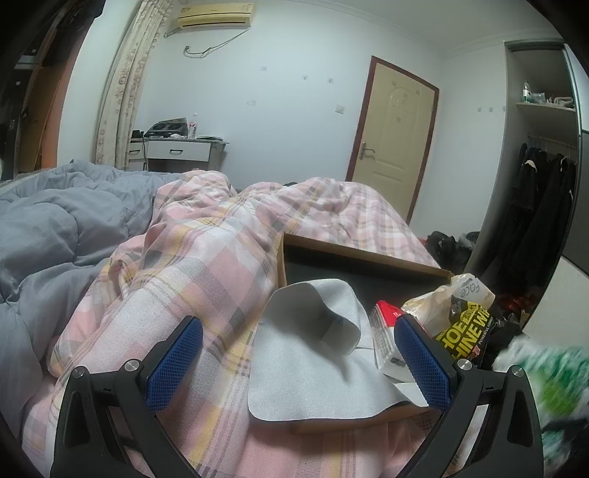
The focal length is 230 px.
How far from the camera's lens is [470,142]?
55.52 inches

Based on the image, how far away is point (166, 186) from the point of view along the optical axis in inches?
18.13

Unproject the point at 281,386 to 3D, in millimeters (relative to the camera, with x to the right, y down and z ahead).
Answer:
(-9, 72, 104)

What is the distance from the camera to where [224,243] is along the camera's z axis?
160 millimetres

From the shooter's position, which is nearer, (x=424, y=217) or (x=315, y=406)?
(x=315, y=406)

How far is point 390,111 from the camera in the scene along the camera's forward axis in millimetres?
1805

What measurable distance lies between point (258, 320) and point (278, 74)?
7.125 ft

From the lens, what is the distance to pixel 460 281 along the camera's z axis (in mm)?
221

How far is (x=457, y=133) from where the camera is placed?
157.0cm

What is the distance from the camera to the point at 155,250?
0.431ft

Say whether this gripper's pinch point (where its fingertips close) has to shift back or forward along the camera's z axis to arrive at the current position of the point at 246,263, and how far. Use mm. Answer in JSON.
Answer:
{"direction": "forward", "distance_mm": 41}

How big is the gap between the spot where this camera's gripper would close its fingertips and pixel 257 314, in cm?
3.8

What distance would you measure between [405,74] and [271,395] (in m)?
2.671

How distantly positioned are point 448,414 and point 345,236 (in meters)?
0.425

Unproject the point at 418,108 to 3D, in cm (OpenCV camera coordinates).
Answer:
(127.1, -148.6, 178.7)

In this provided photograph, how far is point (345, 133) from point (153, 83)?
1973 mm

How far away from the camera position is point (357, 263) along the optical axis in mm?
299

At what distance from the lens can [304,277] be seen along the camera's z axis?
24.8 cm

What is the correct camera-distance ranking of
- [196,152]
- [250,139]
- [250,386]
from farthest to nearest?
1. [250,139]
2. [196,152]
3. [250,386]

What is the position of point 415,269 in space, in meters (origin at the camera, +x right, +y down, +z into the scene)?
(0.186, 0.031, 0.321)

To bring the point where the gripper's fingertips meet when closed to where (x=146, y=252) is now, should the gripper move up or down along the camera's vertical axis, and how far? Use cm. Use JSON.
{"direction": "up", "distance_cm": 3.3}

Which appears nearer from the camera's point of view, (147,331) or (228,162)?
(147,331)

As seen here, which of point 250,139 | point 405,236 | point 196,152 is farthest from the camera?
point 250,139

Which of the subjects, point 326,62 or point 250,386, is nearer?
point 250,386

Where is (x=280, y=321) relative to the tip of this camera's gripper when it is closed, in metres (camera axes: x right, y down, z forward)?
(-0.010, 0.012, 0.010)

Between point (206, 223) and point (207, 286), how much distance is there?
7.3 centimetres

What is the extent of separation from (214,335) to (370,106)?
231.2cm
